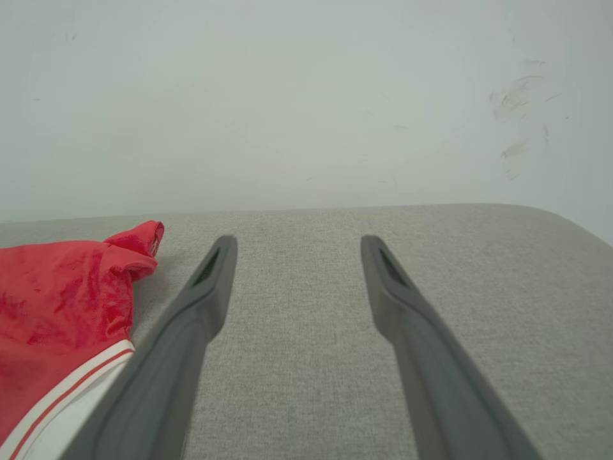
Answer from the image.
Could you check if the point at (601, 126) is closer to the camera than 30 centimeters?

no

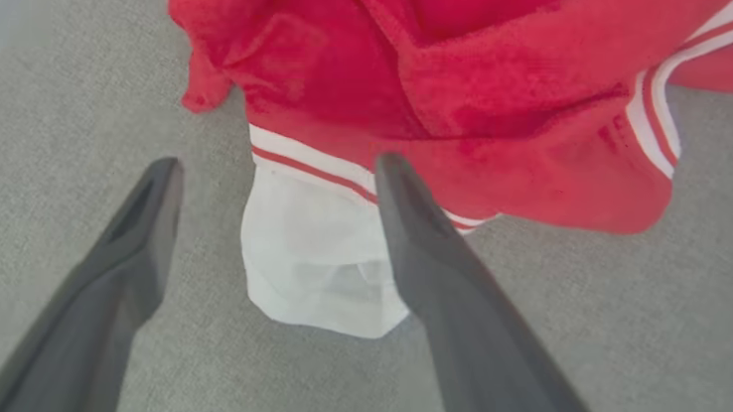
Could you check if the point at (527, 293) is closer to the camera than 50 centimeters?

yes

